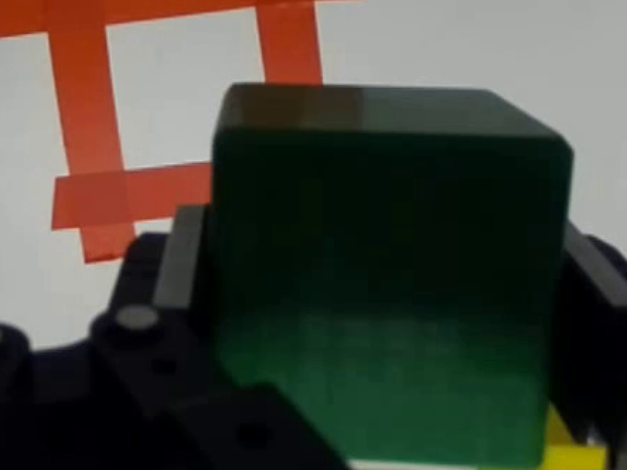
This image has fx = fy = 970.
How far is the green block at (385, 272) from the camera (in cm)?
14.2
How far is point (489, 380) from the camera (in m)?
0.144
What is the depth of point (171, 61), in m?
0.303
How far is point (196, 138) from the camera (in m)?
0.311
